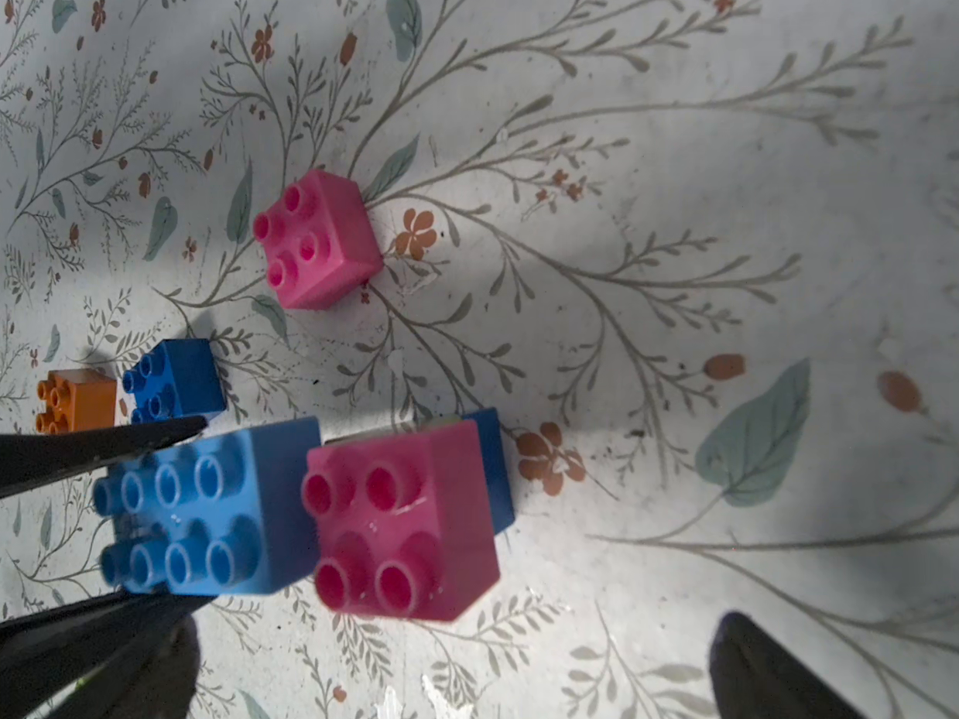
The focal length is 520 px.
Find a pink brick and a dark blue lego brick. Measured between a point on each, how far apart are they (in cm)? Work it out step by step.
Pink brick: at (314, 234), depth ≈ 15.6 cm
Dark blue lego brick: at (169, 382), depth ≈ 20.8 cm
Offset in the image plane ≈ 8.5 cm
Depth offset = 20.8 - 15.6 = 5.2 cm
Straight-line distance = sqrt(offset in the image plane^2 + depth offset^2) = sqrt(8.5^2 + 5.2^2) = 10.0 cm
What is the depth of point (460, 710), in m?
0.159
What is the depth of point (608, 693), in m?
0.134
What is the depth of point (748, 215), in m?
0.116
